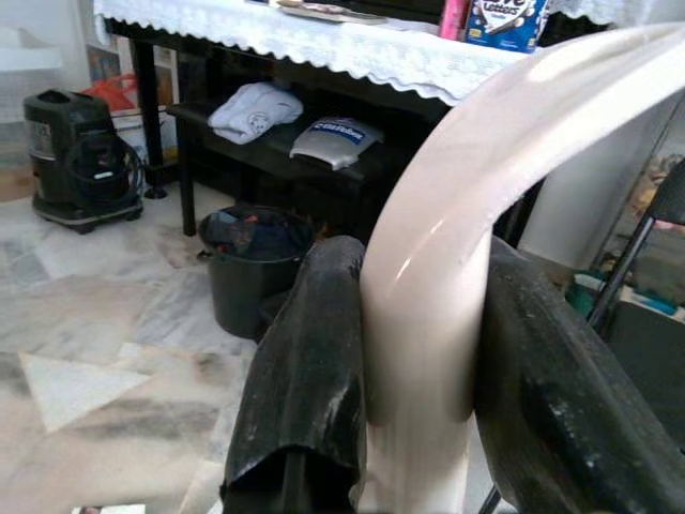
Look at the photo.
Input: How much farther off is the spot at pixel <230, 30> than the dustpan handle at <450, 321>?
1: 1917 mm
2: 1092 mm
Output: 2
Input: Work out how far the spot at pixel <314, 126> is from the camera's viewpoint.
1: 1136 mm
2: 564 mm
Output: 1
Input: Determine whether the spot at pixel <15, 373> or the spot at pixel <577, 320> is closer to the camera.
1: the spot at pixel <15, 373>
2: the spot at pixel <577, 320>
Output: 2
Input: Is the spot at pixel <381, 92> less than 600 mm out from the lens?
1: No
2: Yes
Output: 1
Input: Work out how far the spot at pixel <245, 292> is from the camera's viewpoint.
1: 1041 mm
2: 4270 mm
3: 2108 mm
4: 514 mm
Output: 1
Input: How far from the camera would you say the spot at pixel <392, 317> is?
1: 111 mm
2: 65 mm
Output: 2
